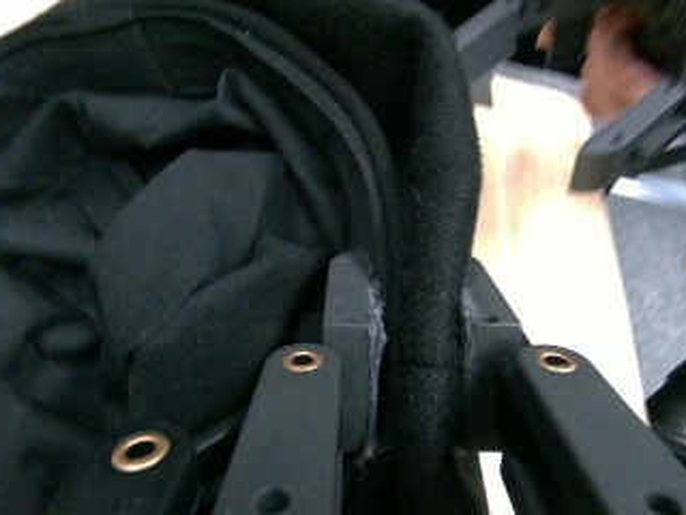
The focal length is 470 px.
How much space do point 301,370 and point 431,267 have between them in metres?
0.029

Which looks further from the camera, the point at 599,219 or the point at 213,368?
the point at 599,219

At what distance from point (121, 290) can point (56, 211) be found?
0.281 feet

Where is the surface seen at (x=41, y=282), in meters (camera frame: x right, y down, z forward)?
(-0.121, 0.010, 0.191)

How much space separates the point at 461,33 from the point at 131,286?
0.151m

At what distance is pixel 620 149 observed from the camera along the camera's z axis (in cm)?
14.4

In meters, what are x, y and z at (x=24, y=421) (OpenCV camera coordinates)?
(-0.115, 0.059, 0.172)

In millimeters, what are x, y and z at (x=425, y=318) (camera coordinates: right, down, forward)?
(14, 10, 78)

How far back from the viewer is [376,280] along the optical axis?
3.62 inches

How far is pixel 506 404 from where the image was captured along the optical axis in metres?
0.072

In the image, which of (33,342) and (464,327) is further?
(33,342)

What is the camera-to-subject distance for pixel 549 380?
6.6 cm

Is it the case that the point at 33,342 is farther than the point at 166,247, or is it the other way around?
the point at 33,342

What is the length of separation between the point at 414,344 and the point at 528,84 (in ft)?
1.087

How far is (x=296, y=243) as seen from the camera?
139mm

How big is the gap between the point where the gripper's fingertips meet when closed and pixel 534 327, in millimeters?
143

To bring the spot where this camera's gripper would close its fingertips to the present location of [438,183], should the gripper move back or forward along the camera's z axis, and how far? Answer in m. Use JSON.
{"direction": "back", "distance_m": 0.026}

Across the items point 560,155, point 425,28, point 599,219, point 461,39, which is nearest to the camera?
point 425,28

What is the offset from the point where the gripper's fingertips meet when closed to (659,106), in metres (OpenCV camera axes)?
(0.089, -0.057, 0.034)

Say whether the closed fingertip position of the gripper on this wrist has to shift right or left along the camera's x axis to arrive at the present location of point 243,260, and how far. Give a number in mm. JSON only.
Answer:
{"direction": "left", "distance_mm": 43}

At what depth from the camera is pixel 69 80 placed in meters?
0.177

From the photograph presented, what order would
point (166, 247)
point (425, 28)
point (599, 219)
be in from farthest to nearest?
point (599, 219)
point (166, 247)
point (425, 28)

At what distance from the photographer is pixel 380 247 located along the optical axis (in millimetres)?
91

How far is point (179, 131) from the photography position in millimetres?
172

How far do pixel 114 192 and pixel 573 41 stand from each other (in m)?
0.208

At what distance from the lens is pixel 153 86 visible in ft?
0.567

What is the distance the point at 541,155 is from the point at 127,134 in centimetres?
24.6
